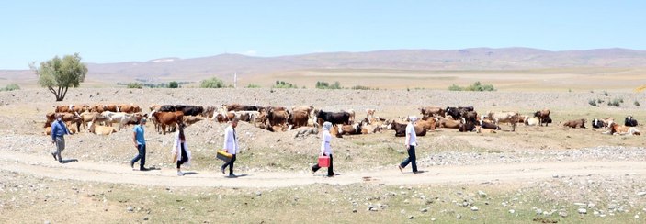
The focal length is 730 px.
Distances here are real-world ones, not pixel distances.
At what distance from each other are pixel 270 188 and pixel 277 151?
6.06 m

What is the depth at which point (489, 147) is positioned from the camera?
2914cm

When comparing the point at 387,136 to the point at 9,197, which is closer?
the point at 9,197

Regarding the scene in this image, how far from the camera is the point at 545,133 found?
123ft

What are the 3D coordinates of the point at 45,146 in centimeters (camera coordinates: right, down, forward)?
(-1083, 134, 2842)

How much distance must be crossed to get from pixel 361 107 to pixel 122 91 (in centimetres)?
2587

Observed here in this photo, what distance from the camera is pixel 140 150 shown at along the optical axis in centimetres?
2225

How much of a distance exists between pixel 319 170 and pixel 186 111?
2530 centimetres

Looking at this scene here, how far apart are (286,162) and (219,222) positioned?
327 inches

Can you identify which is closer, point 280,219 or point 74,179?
point 280,219

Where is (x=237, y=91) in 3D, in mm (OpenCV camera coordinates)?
(-8167, -1976, 69625)

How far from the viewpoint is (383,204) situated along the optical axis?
17.5 metres

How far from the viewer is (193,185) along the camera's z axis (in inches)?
778

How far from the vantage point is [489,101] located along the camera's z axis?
66500mm

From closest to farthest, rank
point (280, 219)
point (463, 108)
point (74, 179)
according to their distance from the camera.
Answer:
point (280, 219) < point (74, 179) < point (463, 108)

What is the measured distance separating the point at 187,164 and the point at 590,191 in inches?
465

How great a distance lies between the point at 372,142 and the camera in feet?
96.8

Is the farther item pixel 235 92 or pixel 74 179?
pixel 235 92

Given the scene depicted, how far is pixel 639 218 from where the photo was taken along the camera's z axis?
1612 centimetres

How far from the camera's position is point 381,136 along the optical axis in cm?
3475

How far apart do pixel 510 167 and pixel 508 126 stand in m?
21.5

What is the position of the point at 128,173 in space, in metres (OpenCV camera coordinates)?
(-5.89, 1.88, 22.03)

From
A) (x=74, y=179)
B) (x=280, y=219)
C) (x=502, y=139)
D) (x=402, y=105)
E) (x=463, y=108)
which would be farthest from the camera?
(x=402, y=105)
